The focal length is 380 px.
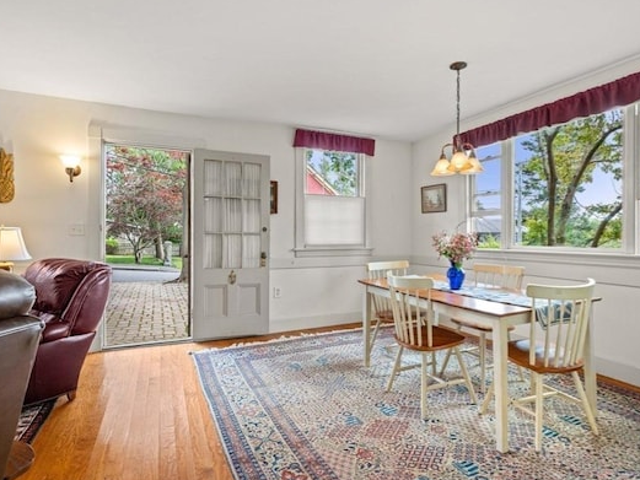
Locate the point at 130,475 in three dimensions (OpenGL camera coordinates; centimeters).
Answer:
(-90, -113, -184)

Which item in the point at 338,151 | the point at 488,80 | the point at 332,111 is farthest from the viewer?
the point at 338,151

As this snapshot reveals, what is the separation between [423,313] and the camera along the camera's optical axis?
10.0ft

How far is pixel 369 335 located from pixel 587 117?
2606 millimetres

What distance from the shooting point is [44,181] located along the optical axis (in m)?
3.70

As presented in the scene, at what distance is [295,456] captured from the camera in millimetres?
1956

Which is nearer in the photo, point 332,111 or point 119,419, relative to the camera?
point 119,419

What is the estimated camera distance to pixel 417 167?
513 cm

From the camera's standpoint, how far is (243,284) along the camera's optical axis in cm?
428

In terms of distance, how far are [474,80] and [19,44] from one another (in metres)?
3.43

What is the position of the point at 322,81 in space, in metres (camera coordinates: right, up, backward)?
(0.03, 1.36, -3.25)

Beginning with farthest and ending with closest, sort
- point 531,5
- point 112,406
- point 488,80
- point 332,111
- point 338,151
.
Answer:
point 338,151
point 332,111
point 488,80
point 112,406
point 531,5

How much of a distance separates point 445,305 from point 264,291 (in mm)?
2453

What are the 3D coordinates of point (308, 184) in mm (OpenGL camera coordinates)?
(-128, 691, -4727)

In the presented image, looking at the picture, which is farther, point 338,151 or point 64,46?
point 338,151

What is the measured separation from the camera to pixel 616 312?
9.26 ft

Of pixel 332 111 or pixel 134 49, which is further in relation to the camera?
pixel 332 111

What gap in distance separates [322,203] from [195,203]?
1.51 m

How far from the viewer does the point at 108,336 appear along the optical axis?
4.34m

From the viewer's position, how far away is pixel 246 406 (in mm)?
2525

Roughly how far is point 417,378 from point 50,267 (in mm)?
2901

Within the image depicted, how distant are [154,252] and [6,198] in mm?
7400

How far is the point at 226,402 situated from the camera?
261 centimetres
